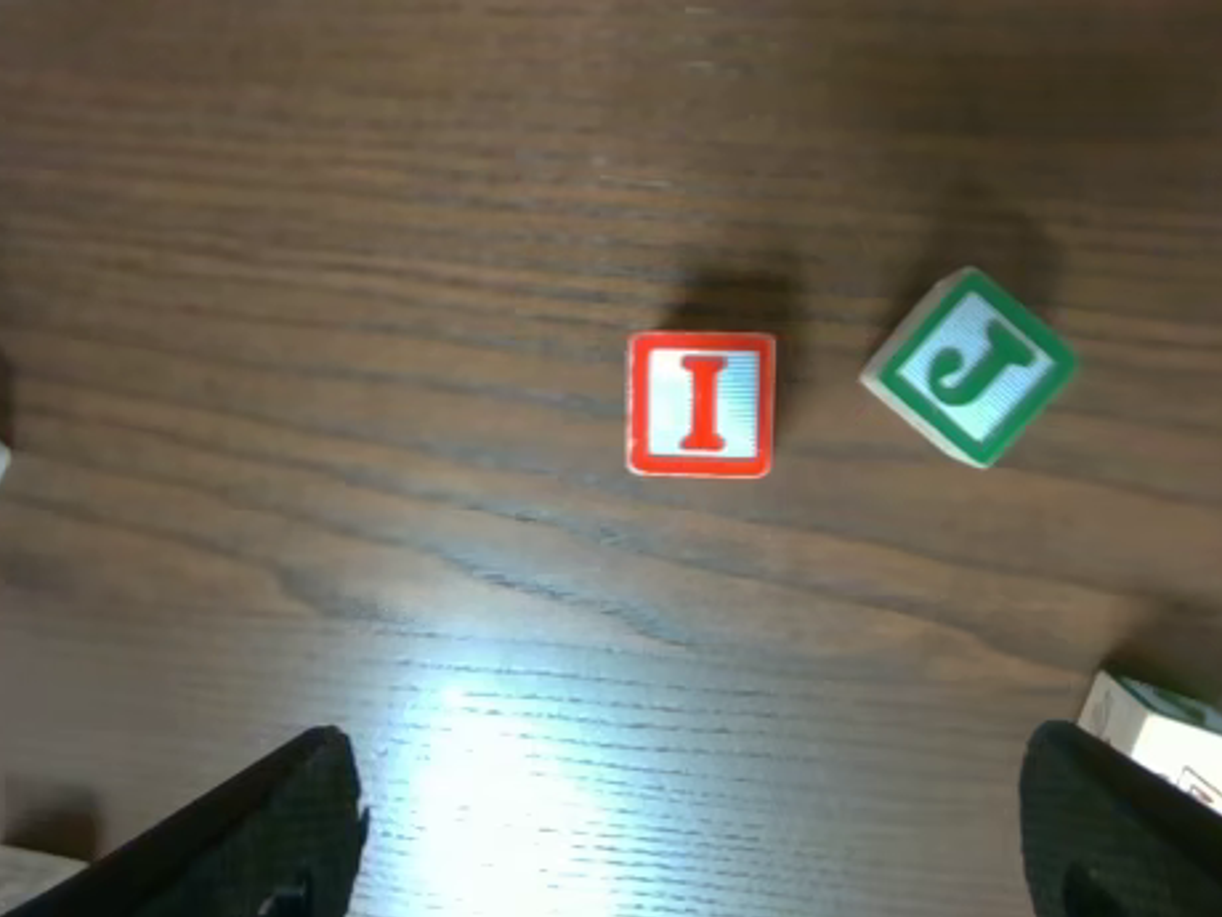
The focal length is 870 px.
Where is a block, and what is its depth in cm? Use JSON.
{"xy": [970, 368], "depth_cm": 17.4}
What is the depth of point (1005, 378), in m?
0.174
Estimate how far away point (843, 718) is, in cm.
21.5
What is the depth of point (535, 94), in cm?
20.7
